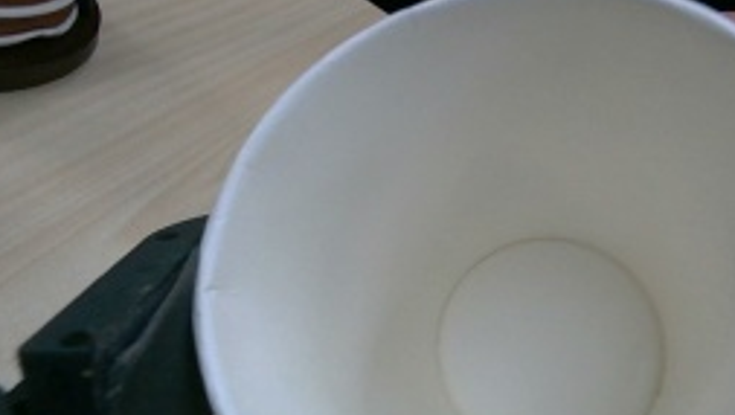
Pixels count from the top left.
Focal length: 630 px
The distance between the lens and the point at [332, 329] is 93 mm.
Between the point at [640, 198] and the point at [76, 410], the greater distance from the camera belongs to the point at [640, 198].
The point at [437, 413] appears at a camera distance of 98 mm.
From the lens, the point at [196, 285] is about 80 mm away.
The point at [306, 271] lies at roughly 90 mm from the camera.
